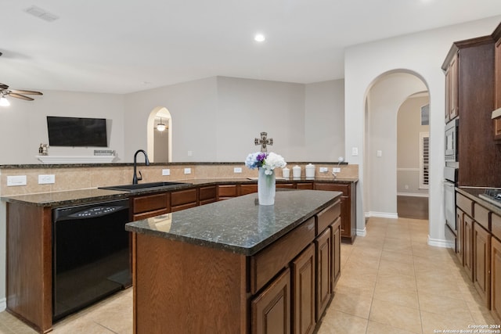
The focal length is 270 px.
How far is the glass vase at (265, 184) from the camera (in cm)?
176.0
